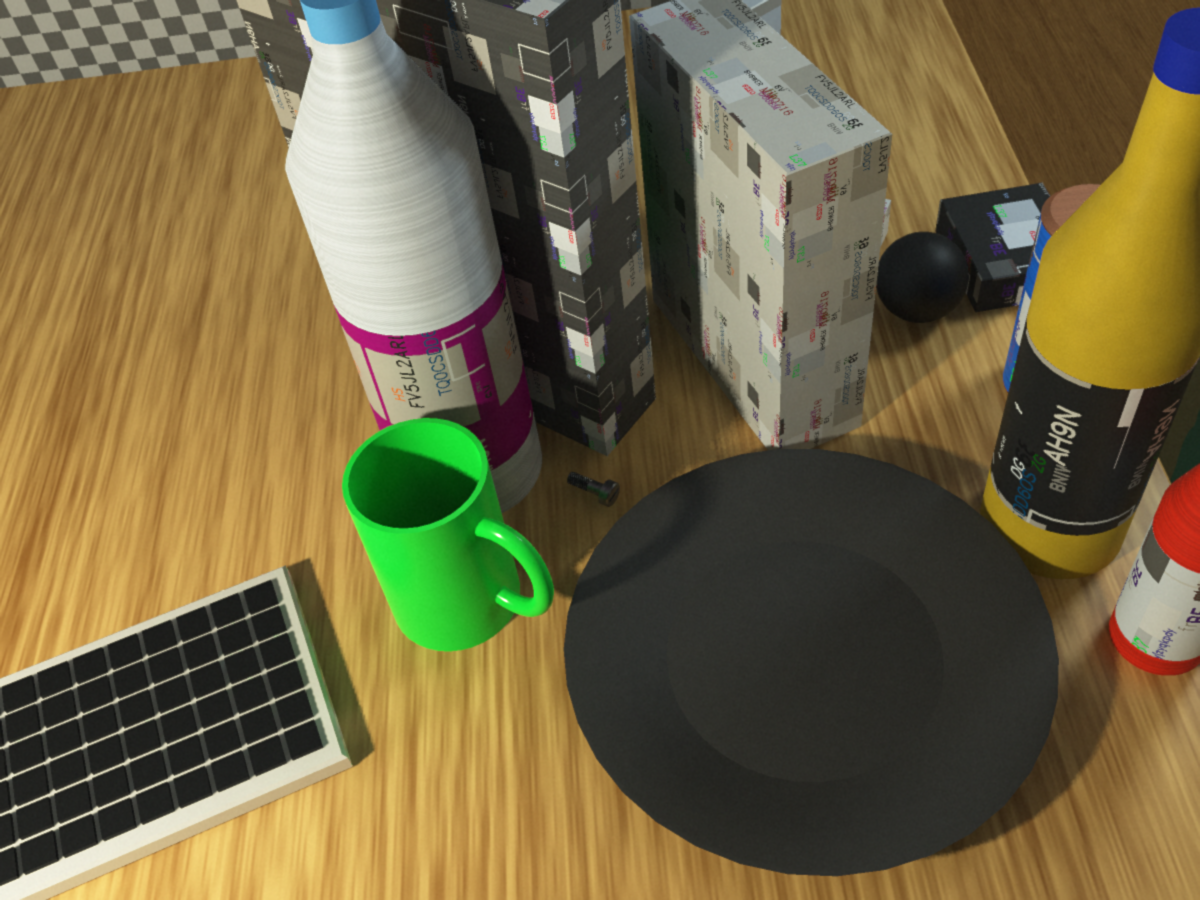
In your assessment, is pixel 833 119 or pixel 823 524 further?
pixel 823 524

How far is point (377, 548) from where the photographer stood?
587 mm

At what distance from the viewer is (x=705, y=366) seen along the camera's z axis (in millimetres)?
763

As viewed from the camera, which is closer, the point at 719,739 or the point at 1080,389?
the point at 1080,389

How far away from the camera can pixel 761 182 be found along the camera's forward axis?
1.896 feet

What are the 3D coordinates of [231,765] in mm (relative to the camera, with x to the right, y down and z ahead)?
(-183, 157, 602)

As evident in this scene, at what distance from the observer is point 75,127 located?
1009 mm

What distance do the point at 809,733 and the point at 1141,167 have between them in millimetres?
300

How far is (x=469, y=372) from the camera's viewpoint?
61.7cm

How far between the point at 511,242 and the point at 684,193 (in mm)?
110

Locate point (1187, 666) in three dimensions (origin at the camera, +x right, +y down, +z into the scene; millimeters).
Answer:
(290, 107, 597)

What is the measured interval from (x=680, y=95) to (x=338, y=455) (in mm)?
302

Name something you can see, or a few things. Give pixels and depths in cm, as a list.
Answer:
- mug (448,557): 58.9 cm
- bolt (596,488): 69.9 cm

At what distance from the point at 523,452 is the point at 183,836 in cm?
26.6

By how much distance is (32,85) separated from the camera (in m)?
1.058

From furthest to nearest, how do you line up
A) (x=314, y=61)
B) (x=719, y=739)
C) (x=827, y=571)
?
(x=827, y=571) → (x=719, y=739) → (x=314, y=61)

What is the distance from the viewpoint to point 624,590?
64.9cm

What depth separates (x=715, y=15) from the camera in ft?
2.098
